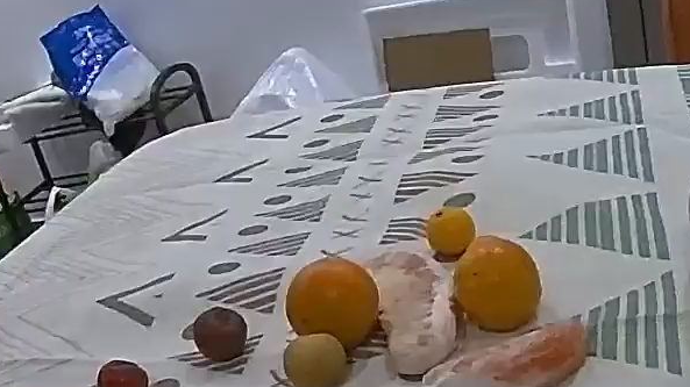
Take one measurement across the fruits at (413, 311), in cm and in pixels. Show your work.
Real size: about 3.4 cm
Edge pixels: (380, 320), (453, 302)
Apparent size = sqrt((453 - 380)^2 + (320 - 302)^2) = 75 px
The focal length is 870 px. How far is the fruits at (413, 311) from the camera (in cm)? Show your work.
Distance from the camera = focal length * real size / apparent size = 870 * 3.4 / 75 = 39.4 cm
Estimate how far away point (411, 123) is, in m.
0.625
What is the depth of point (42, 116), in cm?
200.7
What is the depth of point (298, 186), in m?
0.557
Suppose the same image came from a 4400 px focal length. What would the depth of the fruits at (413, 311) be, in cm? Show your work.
Distance from the camera = focal length * real size / apparent size = 4400 * 3.4 / 75 = 199.5 cm
